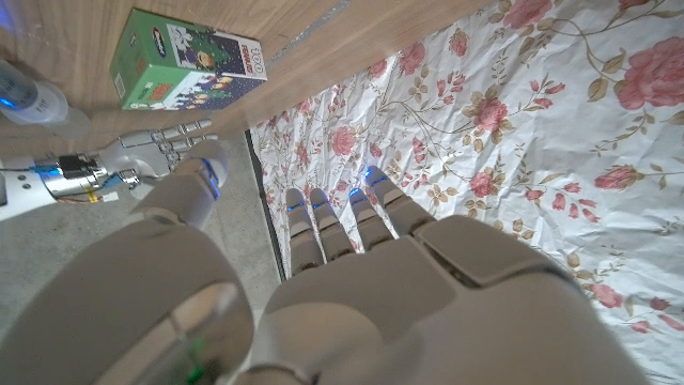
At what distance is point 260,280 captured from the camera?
1116 mm

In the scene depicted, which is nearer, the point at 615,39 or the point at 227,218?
the point at 615,39

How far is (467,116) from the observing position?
479 mm

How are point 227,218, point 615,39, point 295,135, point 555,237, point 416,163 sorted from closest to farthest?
1. point 615,39
2. point 555,237
3. point 416,163
4. point 295,135
5. point 227,218

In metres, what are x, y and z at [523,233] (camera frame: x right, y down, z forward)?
(0.351, 0.062, 0.451)

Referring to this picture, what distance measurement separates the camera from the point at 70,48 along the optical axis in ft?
0.940

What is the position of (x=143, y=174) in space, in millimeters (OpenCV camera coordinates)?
(-368, -41, 456)

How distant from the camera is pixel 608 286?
385 mm

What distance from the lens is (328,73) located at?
0.586 meters

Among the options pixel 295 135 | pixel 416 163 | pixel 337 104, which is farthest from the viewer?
pixel 295 135

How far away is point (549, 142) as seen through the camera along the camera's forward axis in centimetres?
40.4

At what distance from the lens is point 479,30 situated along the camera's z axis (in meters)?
0.447

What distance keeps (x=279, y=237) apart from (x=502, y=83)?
0.934 metres

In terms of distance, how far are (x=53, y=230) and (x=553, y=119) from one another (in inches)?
56.20

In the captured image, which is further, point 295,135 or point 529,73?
point 295,135

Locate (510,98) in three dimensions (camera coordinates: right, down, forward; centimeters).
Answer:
(31.0, -16.2, 42.7)

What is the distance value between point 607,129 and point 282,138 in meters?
0.831

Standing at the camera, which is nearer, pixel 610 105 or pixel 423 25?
pixel 610 105

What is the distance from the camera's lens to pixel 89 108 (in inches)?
17.88

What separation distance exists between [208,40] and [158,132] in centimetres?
25.8

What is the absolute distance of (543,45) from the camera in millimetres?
388

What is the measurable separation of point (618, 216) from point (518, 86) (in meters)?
0.238

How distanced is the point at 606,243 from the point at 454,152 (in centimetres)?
26.8
